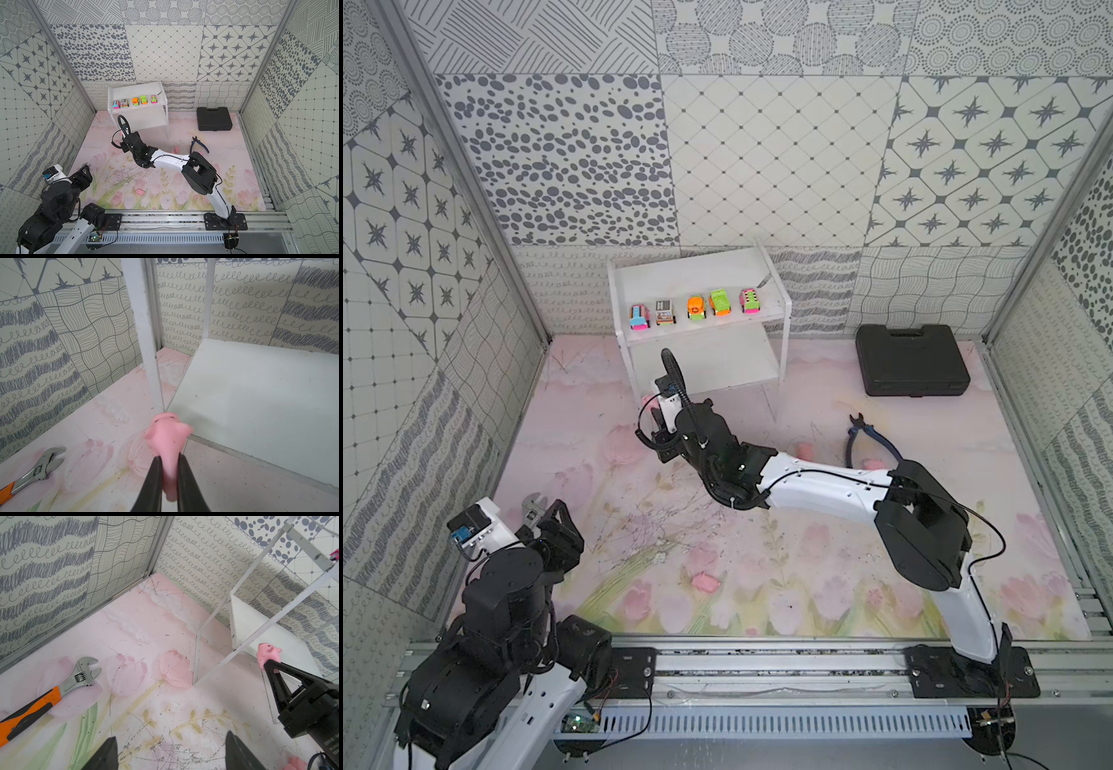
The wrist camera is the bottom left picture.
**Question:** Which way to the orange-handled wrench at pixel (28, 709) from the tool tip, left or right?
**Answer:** left

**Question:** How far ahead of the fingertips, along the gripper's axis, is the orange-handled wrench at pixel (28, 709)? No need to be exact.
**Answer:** about 5 in

